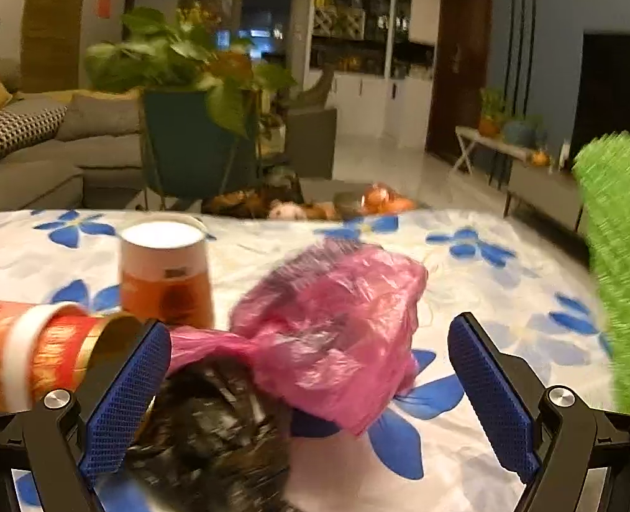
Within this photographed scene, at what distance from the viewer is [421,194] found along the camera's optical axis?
2.563 m

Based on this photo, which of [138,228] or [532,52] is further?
[532,52]

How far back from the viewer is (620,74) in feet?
4.325

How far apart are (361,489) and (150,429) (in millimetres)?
100

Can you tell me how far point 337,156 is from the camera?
3437 millimetres

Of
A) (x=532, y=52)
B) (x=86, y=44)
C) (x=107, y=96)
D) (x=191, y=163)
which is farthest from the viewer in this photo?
(x=86, y=44)

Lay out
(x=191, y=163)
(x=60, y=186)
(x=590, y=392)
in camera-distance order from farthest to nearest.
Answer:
(x=60, y=186) → (x=191, y=163) → (x=590, y=392)

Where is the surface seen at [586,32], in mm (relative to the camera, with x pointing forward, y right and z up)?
(1480, 1587, 1244)

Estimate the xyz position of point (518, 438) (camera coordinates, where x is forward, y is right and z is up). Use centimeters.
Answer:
(6.6, 4.3, -4.0)

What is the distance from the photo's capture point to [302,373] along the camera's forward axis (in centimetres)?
13.3

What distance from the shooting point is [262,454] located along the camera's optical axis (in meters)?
0.133

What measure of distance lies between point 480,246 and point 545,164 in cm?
207.5

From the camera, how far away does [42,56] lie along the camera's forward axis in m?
2.032

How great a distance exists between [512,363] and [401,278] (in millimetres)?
68

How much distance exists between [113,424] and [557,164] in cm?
257.5

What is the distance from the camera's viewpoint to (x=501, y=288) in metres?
0.288

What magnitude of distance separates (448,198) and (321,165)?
978 millimetres

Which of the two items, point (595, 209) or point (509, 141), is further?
point (509, 141)

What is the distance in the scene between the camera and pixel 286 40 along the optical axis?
14.053 feet

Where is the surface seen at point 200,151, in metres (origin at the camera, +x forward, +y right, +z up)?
(0.473, -0.152, 0.136)

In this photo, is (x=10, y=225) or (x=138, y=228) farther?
(x=10, y=225)

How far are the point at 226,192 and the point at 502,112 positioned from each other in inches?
104.46

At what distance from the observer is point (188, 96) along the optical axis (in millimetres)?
428
